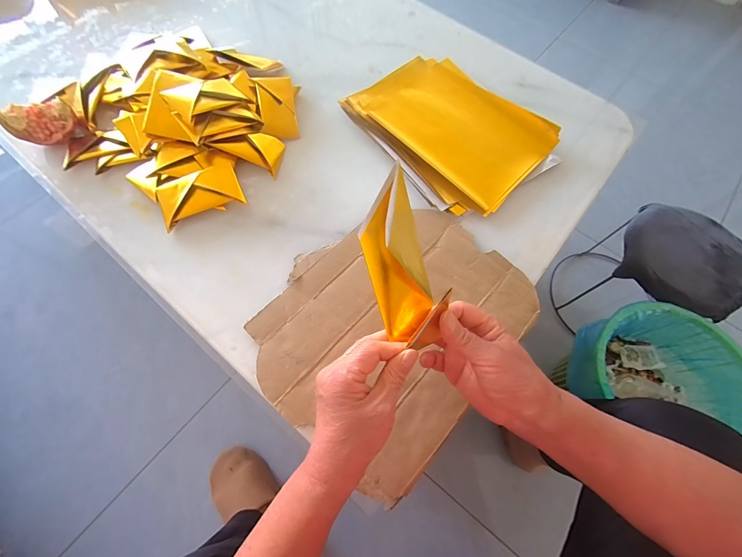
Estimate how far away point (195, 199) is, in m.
0.423
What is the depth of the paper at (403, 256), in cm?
29.2
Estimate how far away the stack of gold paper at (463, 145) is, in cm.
49.9
